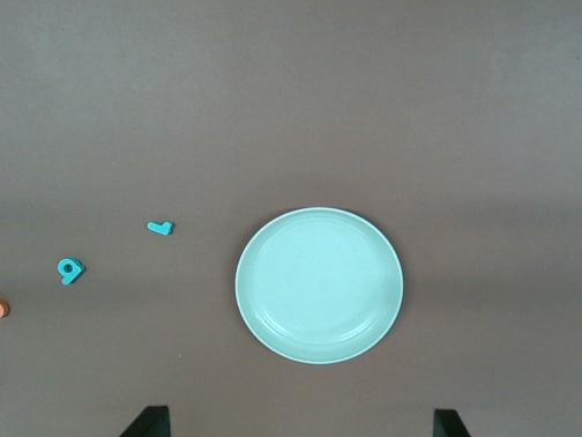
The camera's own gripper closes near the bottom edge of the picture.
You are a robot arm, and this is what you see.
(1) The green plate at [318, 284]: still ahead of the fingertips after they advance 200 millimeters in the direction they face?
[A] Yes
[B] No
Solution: [A] Yes
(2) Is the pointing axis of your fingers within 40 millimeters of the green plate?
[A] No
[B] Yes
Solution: [B] Yes
